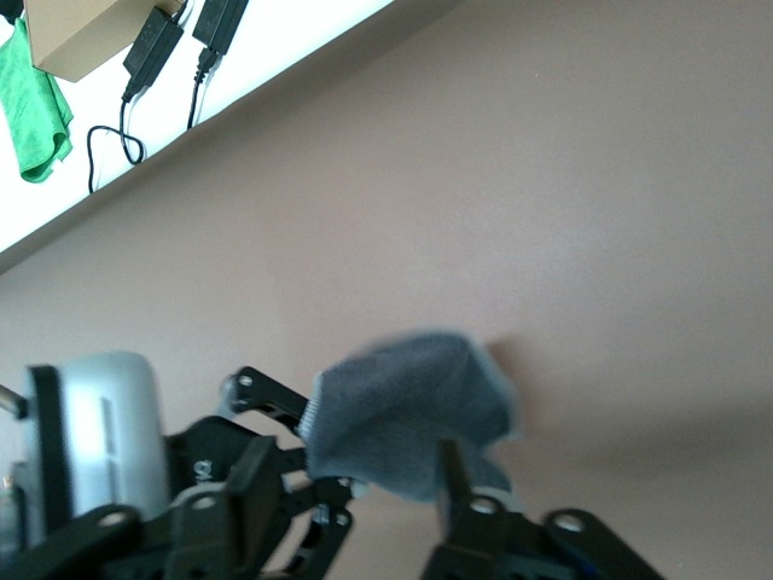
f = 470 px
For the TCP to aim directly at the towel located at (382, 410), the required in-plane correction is 8 mm right and 5 mm up.
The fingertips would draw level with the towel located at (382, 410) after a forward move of 38 mm.
